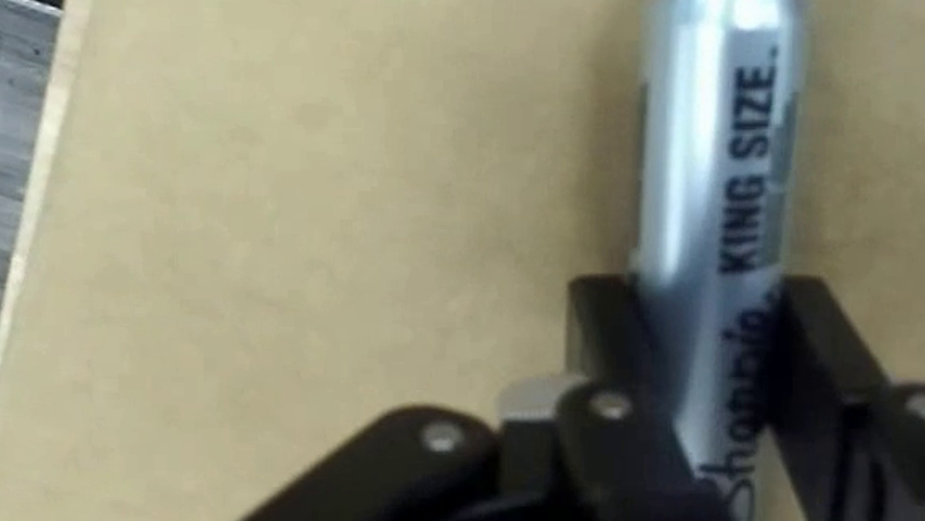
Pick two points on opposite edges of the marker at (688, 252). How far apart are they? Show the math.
True span ≈ 1.9 cm
Endpoints: (635, 249), (782, 258)
Apparent span = sqrt((782 - 635)^2 + (258 - 249)^2) = 147 px
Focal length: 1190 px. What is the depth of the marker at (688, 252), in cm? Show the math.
Distance = focal length * true span / apparent span = 1190 * 1.9 / 147 = 15.4 cm
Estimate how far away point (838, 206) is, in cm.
17.5
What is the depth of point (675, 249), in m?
0.156
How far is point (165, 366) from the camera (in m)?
0.184
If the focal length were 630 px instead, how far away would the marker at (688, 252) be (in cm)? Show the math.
Distance = focal length * true span / apparent span = 630 * 1.9 / 147 = 8.1 cm
